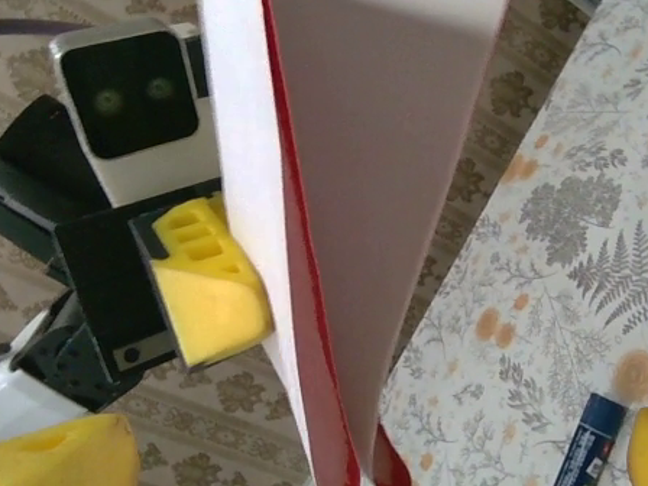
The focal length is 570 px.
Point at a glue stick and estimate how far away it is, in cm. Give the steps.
Location: (587, 453)
Opposite edges: (569, 446), (607, 461)
Size in the image = sqrt((607 - 569)^2 + (461 - 446)^2) = 41 px
Actual size ≈ 2.8 cm
Depth = focal length * actual size / size in the image = 570 * 2.8 / 41 = 38.9 cm
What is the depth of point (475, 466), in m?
0.541
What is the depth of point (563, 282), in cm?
55.0
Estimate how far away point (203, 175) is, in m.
0.226
